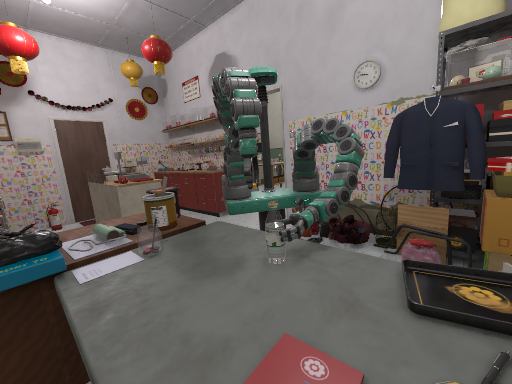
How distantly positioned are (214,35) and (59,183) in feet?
13.20

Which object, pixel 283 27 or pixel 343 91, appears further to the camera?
pixel 283 27

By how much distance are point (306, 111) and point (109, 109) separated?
4237 mm

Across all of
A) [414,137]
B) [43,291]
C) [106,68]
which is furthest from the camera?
[106,68]

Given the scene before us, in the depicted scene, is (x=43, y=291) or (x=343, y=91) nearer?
(x=43, y=291)

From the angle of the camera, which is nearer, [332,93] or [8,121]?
[332,93]

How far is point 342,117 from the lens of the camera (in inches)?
113.42

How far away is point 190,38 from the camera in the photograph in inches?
180.82

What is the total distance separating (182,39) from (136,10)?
1093mm

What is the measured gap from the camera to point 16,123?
3868mm

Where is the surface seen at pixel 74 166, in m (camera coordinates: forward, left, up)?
(4.476, 3.576, 0.502)

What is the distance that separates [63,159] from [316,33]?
192.61 inches

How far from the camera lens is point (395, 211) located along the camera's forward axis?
2447 millimetres

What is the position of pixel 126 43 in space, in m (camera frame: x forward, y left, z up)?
(4.625, 2.637, 3.023)

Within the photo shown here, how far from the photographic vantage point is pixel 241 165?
1.24 m

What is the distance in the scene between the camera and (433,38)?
7.181 feet

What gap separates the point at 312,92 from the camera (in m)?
3.09

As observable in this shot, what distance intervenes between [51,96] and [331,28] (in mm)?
4890

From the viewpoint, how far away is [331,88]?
9.550 feet

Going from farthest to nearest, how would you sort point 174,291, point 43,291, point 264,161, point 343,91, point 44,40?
point 44,40, point 343,91, point 264,161, point 43,291, point 174,291

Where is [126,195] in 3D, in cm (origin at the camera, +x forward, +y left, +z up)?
(282.2, 160.9, -4.3)

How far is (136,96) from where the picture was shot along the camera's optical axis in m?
5.24

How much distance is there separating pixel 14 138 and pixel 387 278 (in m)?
5.56
